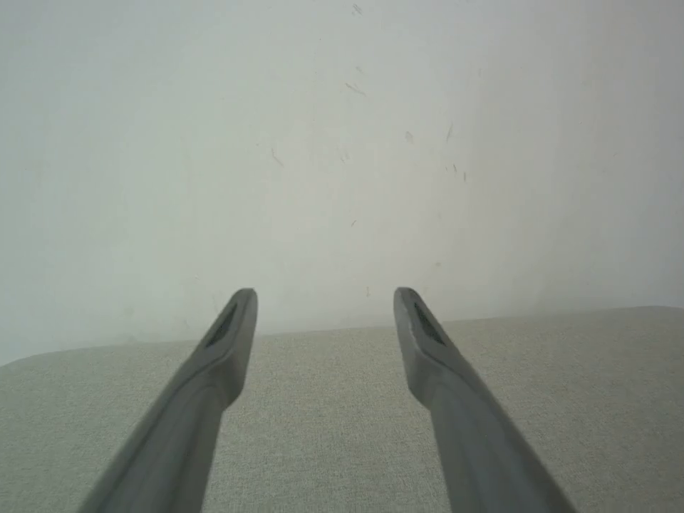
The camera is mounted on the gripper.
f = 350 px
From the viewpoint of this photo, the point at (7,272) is 53.3 cm away.
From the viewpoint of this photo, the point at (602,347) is 44.2 cm away.
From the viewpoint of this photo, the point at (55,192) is 49.6 cm away.
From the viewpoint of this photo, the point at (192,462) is 6.2 cm away.
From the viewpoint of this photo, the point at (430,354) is 7.5 cm away.
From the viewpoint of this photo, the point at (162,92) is 46.6 cm away.
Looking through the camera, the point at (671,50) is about 52.5 cm away.
